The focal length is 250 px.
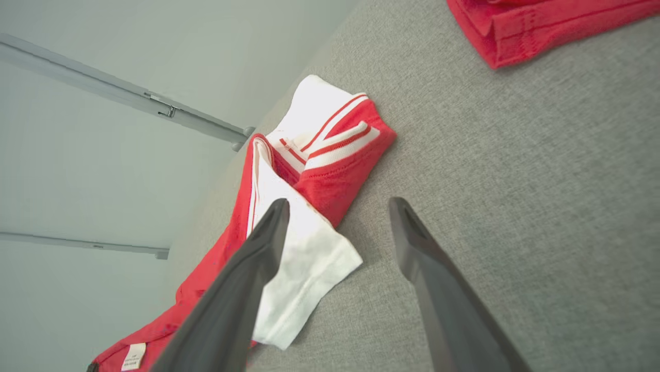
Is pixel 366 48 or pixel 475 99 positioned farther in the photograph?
pixel 366 48

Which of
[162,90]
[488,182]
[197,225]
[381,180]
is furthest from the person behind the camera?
[162,90]

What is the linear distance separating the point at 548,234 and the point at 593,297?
0.027 m

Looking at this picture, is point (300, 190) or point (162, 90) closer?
point (300, 190)

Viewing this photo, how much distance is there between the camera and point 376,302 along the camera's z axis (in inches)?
5.99

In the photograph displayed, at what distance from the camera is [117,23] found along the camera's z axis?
463mm

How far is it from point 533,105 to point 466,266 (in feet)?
0.276

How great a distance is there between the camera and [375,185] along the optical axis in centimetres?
17.0

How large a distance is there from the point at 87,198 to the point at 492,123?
42.96 inches

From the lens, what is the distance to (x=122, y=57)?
20.40 inches

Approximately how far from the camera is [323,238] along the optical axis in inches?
6.31

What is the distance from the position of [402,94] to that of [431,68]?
2.3cm

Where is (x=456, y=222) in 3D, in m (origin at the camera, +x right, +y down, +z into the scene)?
(0.066, 0.020, 0.130)

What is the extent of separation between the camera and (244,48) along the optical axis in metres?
0.551

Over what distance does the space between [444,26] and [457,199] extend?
11.2cm

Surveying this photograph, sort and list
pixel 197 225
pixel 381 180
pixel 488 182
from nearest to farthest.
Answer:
1. pixel 488 182
2. pixel 381 180
3. pixel 197 225

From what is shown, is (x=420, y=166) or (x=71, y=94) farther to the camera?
(x=71, y=94)

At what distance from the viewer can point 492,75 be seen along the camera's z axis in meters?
0.135

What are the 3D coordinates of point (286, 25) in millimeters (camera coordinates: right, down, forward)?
(-88, -332, 526)

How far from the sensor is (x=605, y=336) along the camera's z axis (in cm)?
8.7

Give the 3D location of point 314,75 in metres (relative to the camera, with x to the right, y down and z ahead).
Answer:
(-0.015, -0.108, 0.251)

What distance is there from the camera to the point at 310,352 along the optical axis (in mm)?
181

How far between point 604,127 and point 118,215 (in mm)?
1197
